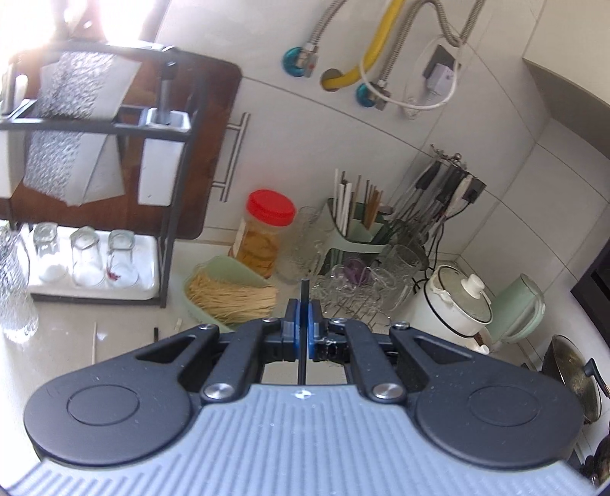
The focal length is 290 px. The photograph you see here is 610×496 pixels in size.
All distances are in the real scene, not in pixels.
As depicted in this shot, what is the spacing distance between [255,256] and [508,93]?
34.24 inches

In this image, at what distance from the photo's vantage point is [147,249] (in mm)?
491

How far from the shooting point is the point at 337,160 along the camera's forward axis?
592 millimetres

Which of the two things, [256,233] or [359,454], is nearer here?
[359,454]

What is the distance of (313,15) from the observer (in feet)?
1.20

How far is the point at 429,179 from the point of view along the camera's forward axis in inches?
25.54

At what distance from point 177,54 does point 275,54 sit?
0.23 m

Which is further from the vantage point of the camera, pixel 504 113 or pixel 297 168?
pixel 504 113

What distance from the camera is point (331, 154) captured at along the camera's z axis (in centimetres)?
57.5

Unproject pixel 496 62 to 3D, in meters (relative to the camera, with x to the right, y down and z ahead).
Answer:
(0.525, -0.484, 0.533)

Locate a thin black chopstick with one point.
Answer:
(303, 301)

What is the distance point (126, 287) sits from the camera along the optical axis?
40.6 centimetres

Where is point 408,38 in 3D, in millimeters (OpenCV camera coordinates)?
(207, -399, 436)

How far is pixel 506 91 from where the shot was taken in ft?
2.01

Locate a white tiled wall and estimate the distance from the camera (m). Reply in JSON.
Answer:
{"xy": [381, 144], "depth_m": 0.605}

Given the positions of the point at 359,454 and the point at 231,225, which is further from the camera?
the point at 231,225

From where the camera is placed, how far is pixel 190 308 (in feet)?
1.34

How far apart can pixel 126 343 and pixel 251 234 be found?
0.971 ft
